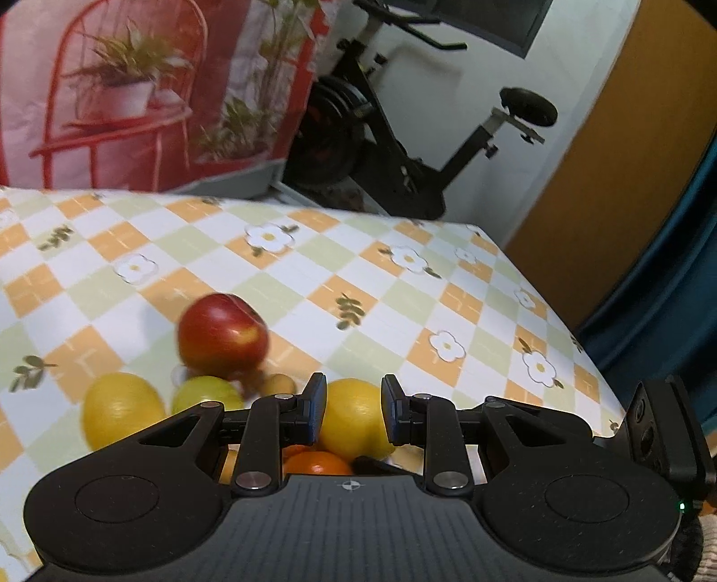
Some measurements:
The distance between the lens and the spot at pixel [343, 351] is 287 mm.
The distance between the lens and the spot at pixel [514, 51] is 931 mm.
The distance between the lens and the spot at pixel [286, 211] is 424 mm.
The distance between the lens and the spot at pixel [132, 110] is 558 mm.
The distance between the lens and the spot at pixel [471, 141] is 975 mm.
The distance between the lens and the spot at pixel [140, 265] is 273 mm.
